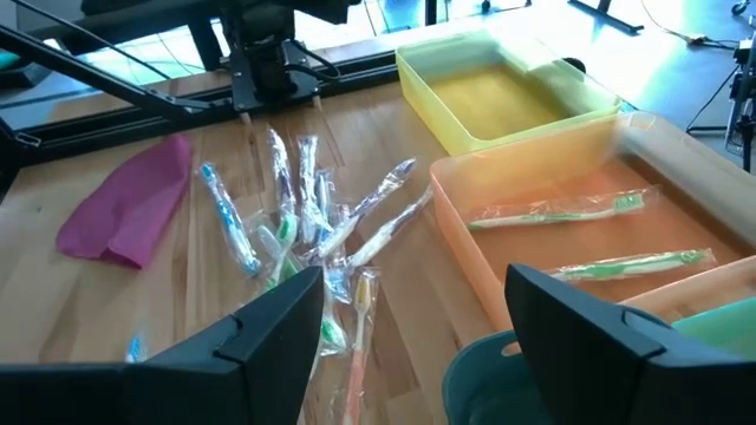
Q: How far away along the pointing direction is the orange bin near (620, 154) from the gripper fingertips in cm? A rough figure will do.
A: 33 cm
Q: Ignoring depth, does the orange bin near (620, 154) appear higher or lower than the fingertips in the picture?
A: Higher
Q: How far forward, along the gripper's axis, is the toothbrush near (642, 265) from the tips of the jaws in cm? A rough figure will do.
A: 20 cm
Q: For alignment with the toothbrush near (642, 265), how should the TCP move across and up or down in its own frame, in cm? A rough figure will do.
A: Right 21 cm, then down 10 cm
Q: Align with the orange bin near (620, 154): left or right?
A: Right
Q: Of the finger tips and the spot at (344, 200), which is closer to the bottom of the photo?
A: The finger tips
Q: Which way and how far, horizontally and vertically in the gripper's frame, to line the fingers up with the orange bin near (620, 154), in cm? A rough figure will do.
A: Right 26 cm, then down 4 cm
